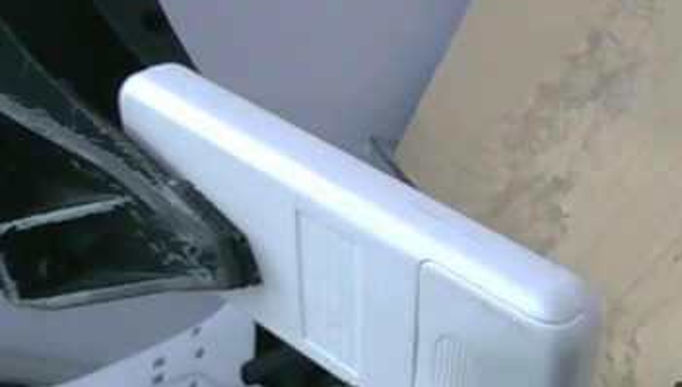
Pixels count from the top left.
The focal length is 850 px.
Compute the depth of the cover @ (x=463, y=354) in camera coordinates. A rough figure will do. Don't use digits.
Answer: sixteen centimetres
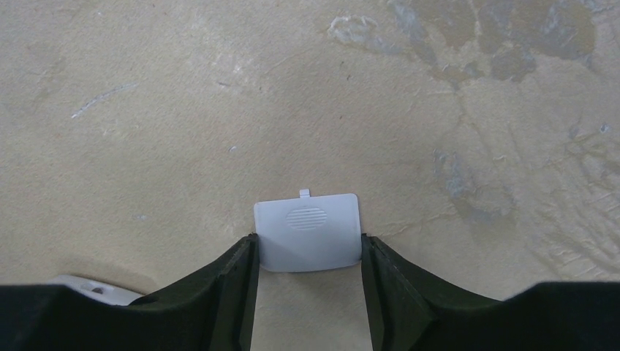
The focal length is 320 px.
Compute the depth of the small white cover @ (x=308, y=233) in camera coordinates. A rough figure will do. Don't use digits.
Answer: fifteen centimetres
